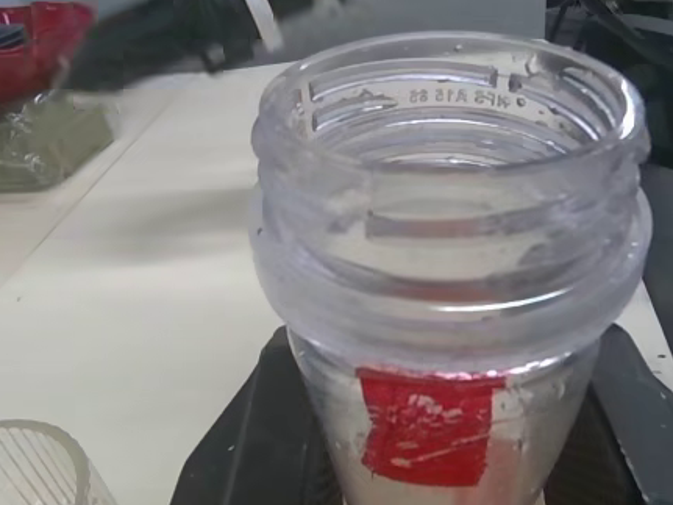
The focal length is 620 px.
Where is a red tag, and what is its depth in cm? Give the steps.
Position in the image: (430, 432)
Endpoints: (371, 425), (490, 434)
Apparent size = sqrt((490 - 371)^2 + (434 - 425)^2) = 119 px
True size: about 1.1 cm
Distance from the camera = focal length * true size / apparent size = 620 * 1.1 / 119 = 5.7 cm
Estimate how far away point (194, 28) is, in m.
0.323
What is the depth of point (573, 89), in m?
0.066
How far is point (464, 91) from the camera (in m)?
0.072
